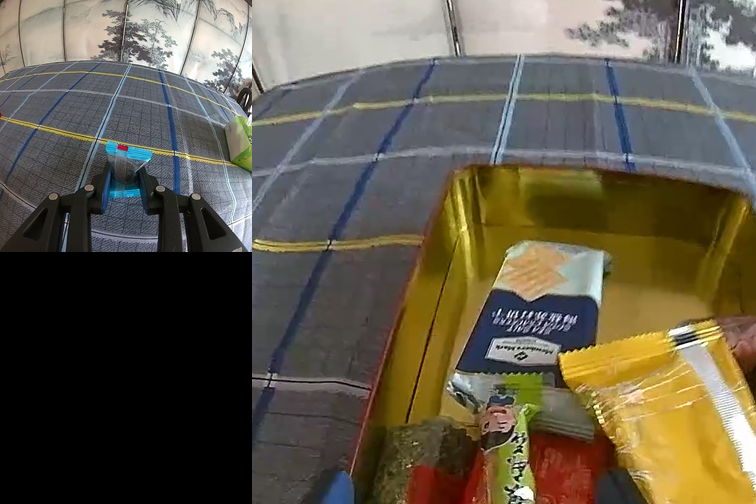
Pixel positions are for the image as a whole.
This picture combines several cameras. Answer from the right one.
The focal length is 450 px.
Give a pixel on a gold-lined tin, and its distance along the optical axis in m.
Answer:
(686, 213), 0.258 m

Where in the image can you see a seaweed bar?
[410,488]

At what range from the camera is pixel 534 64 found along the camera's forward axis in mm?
502

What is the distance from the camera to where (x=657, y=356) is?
15.8 centimetres

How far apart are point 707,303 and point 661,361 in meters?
0.105

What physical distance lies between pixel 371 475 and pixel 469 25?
99.5cm

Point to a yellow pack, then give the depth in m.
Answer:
(680,437), 0.132 m

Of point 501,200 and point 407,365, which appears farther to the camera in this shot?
point 501,200

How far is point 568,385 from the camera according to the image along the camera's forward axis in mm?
163

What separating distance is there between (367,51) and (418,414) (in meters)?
0.989

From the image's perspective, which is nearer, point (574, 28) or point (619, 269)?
point (619, 269)

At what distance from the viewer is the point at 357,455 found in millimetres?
142

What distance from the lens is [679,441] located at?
0.428ft

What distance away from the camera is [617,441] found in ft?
0.430

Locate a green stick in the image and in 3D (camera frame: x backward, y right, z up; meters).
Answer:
[511,476], at (-0.131, 0.003, -0.071)

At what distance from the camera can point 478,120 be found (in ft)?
1.328

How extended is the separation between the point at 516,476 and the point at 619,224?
18.3 cm

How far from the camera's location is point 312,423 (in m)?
0.201

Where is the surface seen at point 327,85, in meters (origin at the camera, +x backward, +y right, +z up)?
(-0.524, -0.218, 0.226)

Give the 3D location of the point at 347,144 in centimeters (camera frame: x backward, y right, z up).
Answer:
(-39.8, -14.2, 10.6)

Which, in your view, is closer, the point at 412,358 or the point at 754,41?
the point at 412,358
